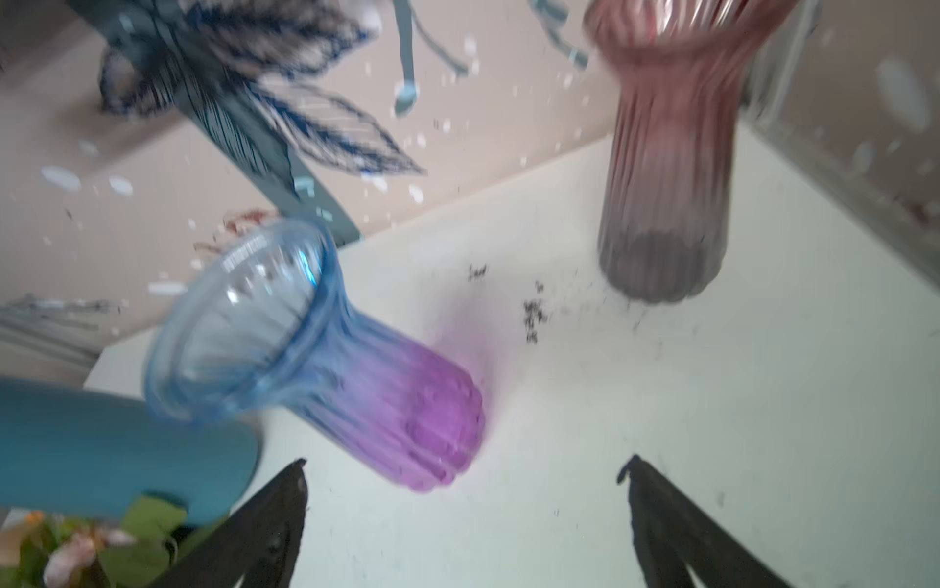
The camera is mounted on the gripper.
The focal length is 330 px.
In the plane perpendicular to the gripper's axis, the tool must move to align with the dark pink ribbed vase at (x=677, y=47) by 103mm right and 113mm up.
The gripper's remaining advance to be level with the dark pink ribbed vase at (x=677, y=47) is 127mm.
